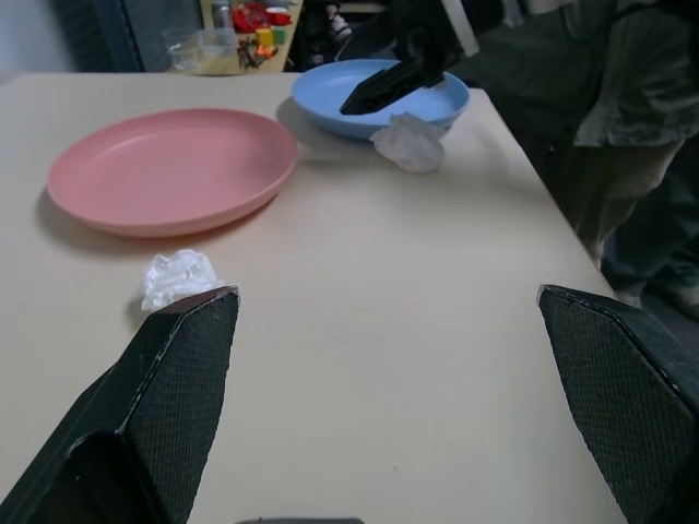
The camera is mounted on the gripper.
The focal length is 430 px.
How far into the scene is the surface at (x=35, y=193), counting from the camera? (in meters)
It's roughly 0.362 meters from the lens.
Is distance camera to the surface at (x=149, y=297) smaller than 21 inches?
Yes.
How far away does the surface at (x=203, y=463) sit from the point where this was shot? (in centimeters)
Roughly 7.7 centimeters.
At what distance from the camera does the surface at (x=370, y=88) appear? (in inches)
I'd say 13.8 inches.
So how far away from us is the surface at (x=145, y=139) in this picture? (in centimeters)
Looks like 42.1 centimeters.
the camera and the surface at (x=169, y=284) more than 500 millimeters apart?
No.
